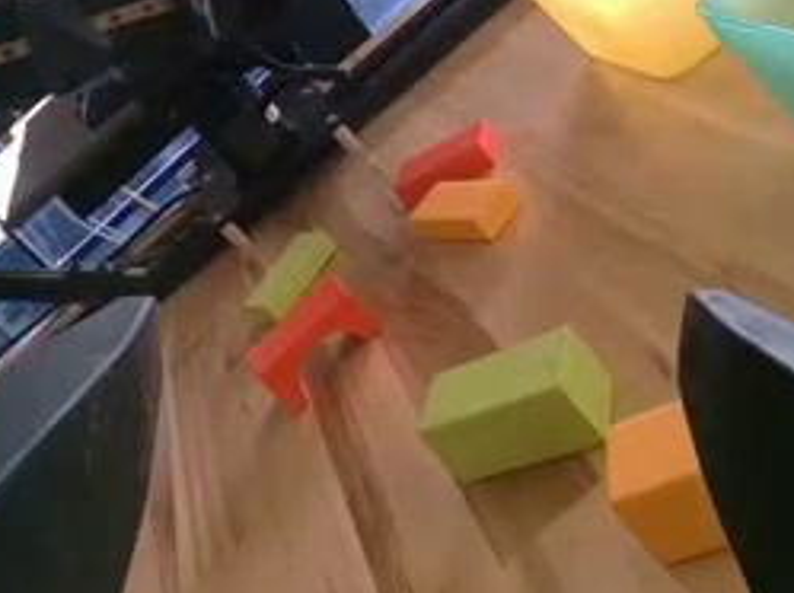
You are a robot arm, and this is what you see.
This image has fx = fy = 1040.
(1) Taking x to grow rightward, would the offset dx = x_centre - x_object for the orange block @ [664, 505] be positive or negative?
Solution: Negative
(2) Which direction, left or right, is a sideways-moving arm going if it passes over the green block @ [514, 412] before the orange block @ [664, 505]?
Solution: Right
(3) Calling sorted(objects, key=lambda o: o.y) on pixel coordinates with y pointing down, which is first, the orange block @ [664, 505] or the red block @ [330, 314]?
Solution: The red block
(4) Trimming the image from the top edge downward, which of the red block @ [330, 314] or the orange block @ [664, 505] stays visible longer?
Solution: The orange block
(5) To switch this shot from landscape to portrait, suppose you rotate it a quarter turn to the right, clockwise. Would the red block @ [330, 314] then sit below or above the green block @ [514, 412]?
Solution: Above
(6) Under the rule 'ignore the green block @ [514, 412] unless it is the nearer of it and the red block @ [330, 314] to the lens', is the green block @ [514, 412] ignored?
Solution: No
